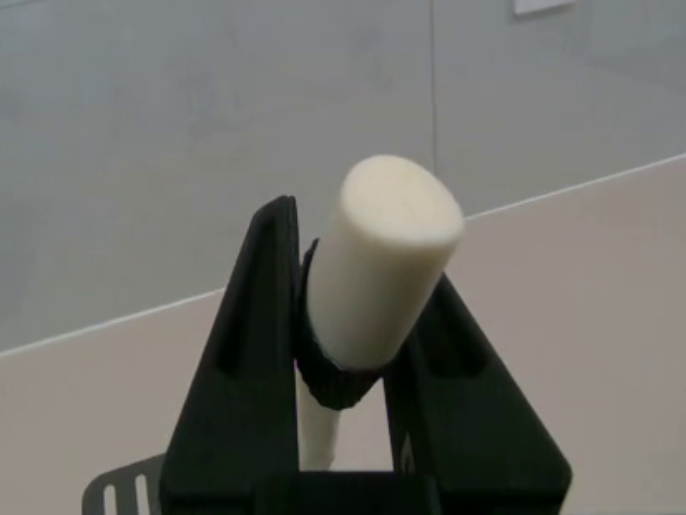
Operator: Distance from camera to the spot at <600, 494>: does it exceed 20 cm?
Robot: yes
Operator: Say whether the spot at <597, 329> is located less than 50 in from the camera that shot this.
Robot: yes
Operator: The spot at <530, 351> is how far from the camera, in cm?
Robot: Estimated at 51.0 cm.
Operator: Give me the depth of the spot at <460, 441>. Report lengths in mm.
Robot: Roughly 74 mm.
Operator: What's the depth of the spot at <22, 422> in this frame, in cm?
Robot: About 51.1 cm.
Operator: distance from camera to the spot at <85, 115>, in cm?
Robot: About 48.1 cm from the camera.
